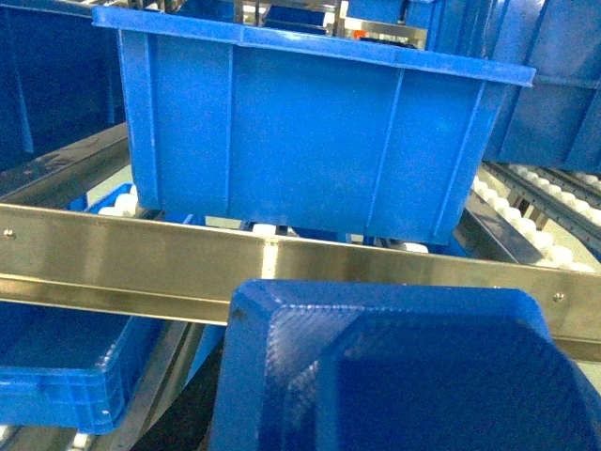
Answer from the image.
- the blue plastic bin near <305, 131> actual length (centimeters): 30.2
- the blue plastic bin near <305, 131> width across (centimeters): 16.1
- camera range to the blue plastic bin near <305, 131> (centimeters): 31.9
